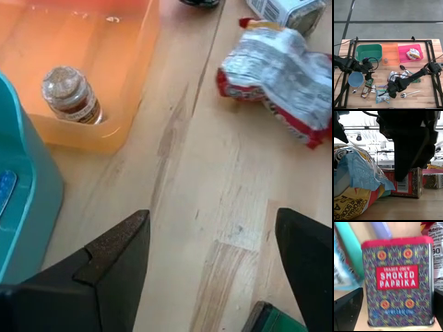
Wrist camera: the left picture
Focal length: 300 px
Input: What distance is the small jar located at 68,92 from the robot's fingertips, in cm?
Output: 19.1 cm
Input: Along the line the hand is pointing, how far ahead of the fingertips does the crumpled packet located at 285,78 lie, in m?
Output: 0.188 m
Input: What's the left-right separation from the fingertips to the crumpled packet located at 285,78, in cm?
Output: right by 8.0 cm
